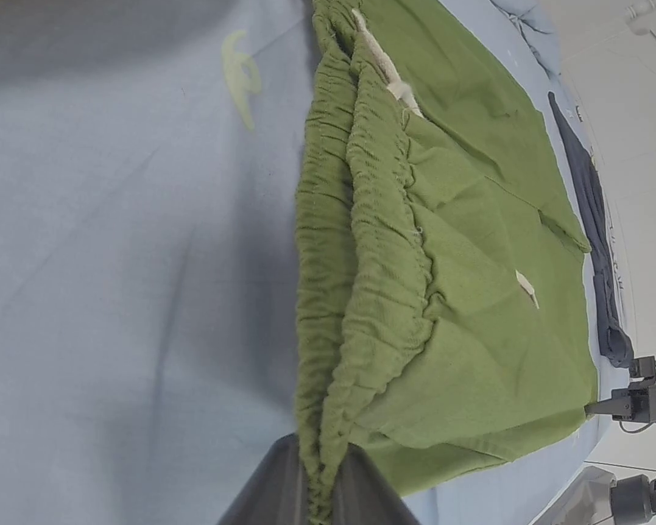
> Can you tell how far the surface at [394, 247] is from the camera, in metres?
About 0.098 m from the camera.
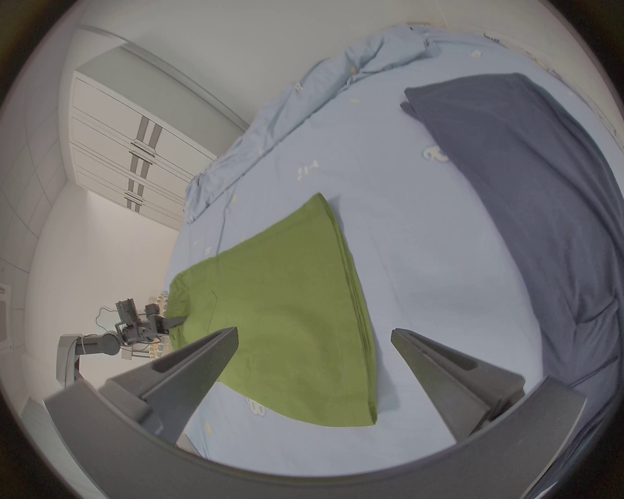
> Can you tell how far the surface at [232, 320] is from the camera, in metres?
About 0.257 m from the camera.
